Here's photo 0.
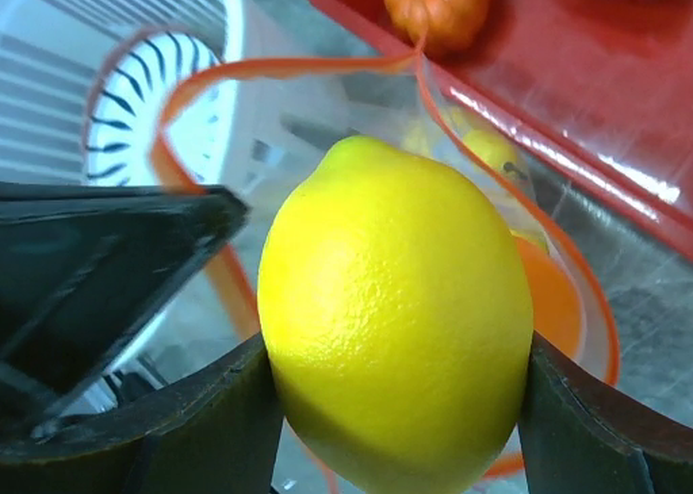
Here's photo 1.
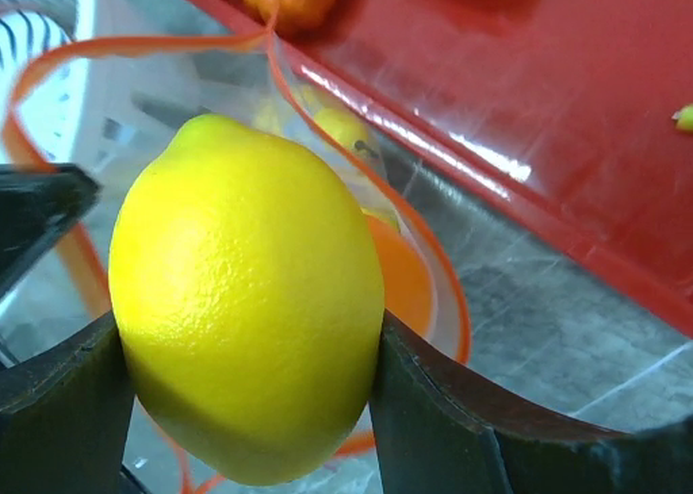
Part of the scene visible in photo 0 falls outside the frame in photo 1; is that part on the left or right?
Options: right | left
left
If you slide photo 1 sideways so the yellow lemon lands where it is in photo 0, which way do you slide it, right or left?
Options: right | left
right
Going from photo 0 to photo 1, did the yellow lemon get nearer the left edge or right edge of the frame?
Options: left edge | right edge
left edge
